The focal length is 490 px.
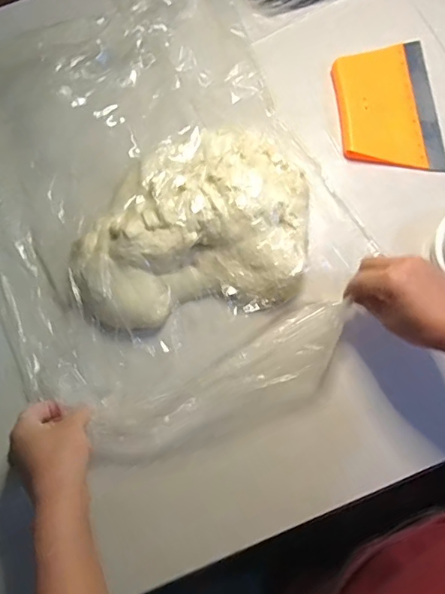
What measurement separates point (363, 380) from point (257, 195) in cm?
24.3

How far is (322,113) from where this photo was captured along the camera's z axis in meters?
0.644

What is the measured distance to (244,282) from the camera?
21.98 inches

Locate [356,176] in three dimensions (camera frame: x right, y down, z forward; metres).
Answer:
(0.170, -0.154, 0.615)

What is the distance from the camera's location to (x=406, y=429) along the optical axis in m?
0.543

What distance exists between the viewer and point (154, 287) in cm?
54.8

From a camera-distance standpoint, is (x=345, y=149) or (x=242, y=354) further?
(x=345, y=149)

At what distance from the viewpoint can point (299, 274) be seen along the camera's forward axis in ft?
1.778

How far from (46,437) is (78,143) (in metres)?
0.354

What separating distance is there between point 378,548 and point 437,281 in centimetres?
24.7

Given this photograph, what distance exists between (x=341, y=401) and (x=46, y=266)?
38.8cm

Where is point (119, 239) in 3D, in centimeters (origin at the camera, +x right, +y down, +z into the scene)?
(-11.5, -6.5, 54.0)

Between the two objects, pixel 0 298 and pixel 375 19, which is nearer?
pixel 0 298

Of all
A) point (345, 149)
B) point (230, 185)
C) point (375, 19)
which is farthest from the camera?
point (375, 19)

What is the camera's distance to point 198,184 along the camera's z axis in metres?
0.560

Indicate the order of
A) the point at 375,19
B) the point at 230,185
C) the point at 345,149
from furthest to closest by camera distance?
the point at 375,19, the point at 345,149, the point at 230,185

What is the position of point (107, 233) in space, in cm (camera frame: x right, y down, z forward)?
(-13.3, -7.4, 55.8)

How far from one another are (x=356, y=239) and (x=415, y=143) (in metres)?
0.164

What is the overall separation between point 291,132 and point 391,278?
27.0cm

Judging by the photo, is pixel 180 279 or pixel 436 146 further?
pixel 436 146

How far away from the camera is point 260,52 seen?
675 mm

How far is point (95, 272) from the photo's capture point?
0.547 meters

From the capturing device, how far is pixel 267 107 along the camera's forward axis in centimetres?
63.8
